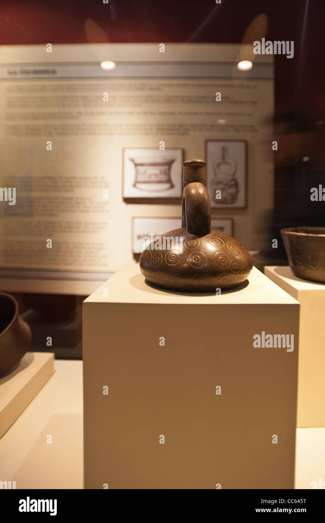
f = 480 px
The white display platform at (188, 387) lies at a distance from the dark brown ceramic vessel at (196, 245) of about 23.7 cm.
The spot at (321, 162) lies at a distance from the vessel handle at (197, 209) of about 57.6 cm.
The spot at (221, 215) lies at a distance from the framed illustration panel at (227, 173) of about 11.0 cm.
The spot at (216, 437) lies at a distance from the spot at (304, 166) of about 76.2 cm.
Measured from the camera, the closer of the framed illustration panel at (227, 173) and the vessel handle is the vessel handle.
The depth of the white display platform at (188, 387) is 77.7 cm.
